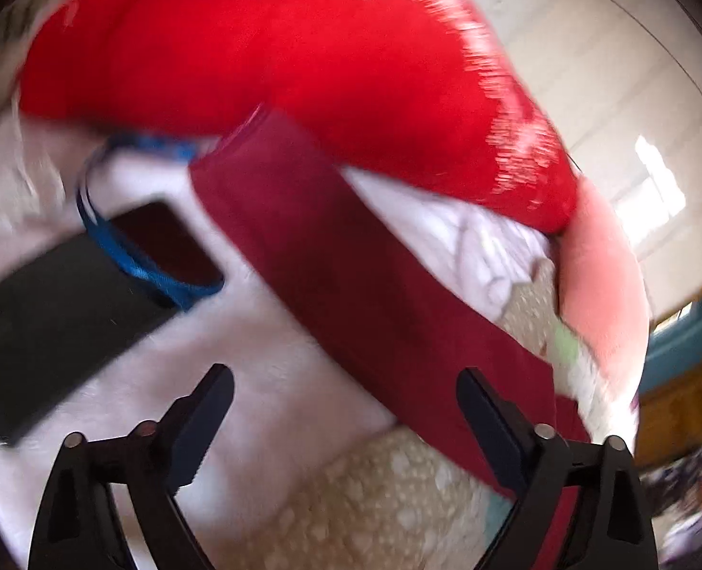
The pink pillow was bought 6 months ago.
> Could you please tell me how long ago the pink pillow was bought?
The pink pillow was bought 6 months ago.
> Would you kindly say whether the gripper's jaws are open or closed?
Open.
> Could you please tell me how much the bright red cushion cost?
Can't tell from the photo.
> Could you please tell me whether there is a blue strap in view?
Yes, there is a blue strap in view.
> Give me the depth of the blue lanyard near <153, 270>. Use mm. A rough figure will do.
119 mm.
